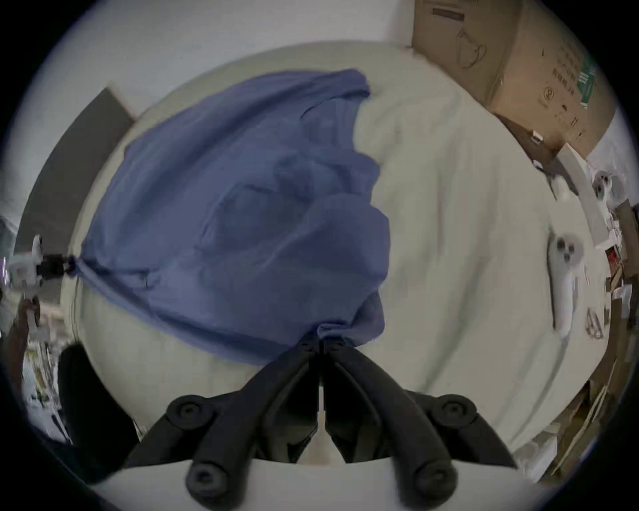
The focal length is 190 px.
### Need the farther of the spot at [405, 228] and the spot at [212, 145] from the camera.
the spot at [212, 145]

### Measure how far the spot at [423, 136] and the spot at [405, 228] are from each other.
roughly 12.3 cm

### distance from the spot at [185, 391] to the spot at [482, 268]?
roughly 28.2 cm

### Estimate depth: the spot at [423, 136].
roughly 16.1 cm

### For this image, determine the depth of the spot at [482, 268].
roughly 11.7 cm

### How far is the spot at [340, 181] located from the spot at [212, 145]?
roughly 14.0 cm

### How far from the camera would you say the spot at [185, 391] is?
roughly 11.6 cm

